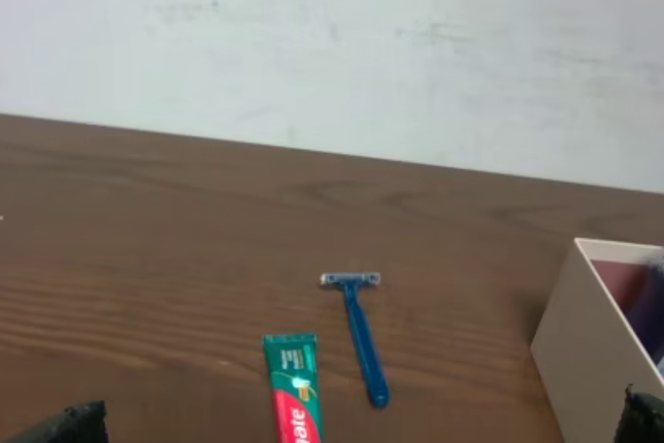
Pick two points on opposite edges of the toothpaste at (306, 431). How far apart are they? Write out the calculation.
Actual size ~ 2.1 cm
Endpoints: (281, 434), (322, 430)
Size in the image = sqrt((322 - 281)**2 + (434 - 430)**2) = 41 px
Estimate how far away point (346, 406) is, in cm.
31.0
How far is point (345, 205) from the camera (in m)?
0.52
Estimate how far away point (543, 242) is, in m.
0.50
